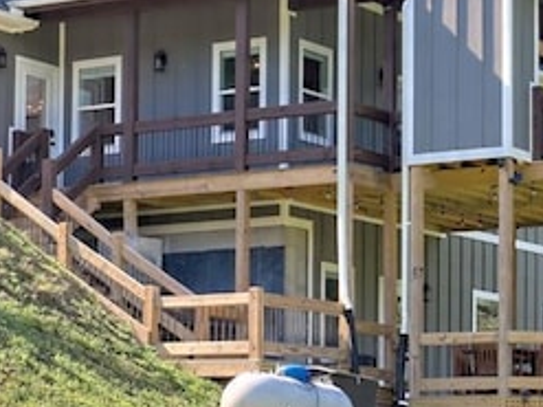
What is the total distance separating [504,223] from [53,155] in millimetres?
7113

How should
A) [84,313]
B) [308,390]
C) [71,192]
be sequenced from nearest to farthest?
[308,390], [84,313], [71,192]

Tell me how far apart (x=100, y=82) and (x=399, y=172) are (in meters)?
4.89

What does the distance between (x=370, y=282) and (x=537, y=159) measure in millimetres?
5327

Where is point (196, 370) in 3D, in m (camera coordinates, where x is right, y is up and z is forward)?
(-0.82, -1.83, 21.73)

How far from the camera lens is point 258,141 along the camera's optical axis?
2593cm

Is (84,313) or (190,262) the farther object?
(190,262)

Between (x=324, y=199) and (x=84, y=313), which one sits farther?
(x=324, y=199)

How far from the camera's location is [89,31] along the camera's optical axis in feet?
91.1

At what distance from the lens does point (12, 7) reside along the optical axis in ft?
87.4

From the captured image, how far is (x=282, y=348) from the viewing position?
72.1ft

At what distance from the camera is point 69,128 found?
27590mm

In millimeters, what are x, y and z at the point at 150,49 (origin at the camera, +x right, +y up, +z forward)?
(-1685, 2144, 27513)

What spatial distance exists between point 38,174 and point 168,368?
18.8 ft

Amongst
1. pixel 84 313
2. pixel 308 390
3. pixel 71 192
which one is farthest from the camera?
pixel 71 192

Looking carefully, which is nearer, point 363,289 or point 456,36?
point 456,36

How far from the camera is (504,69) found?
2348 centimetres

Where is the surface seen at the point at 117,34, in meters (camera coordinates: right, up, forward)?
(-2.15, 2.36, 27.54)

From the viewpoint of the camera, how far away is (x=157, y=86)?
89.9 ft

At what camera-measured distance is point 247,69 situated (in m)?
24.9

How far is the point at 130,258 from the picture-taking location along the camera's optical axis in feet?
76.2

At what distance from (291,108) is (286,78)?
1.50 meters

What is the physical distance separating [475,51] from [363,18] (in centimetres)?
400
